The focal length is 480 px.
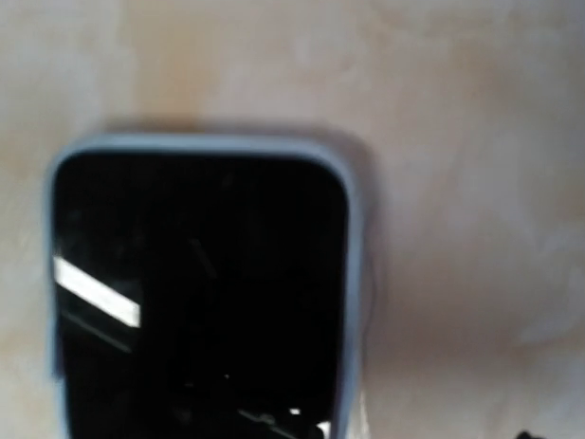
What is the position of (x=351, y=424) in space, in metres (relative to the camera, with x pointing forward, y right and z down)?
(0.128, 0.016, 0.057)

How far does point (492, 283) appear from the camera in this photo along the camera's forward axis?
12.3 cm

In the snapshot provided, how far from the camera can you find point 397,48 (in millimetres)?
114

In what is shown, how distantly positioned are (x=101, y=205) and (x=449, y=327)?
9.4cm

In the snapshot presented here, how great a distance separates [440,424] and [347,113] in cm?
9.0

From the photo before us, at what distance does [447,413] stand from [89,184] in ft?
0.370

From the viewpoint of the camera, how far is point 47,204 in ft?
0.365

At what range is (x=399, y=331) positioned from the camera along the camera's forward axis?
0.124 meters

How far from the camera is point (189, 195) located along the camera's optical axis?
0.109 meters

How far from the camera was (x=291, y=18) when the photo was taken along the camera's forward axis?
0.113m

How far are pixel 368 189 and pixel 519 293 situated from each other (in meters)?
0.051

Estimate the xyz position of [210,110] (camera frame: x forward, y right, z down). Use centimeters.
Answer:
(11.6, -2.0, -2.7)

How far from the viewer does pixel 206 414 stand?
0.388 ft

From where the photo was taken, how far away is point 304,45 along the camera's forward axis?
11.4 cm

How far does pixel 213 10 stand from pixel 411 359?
0.103 m

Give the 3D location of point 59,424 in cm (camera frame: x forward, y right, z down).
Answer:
(12.8, -6.9, 6.0)

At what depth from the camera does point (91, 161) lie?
10.8 cm
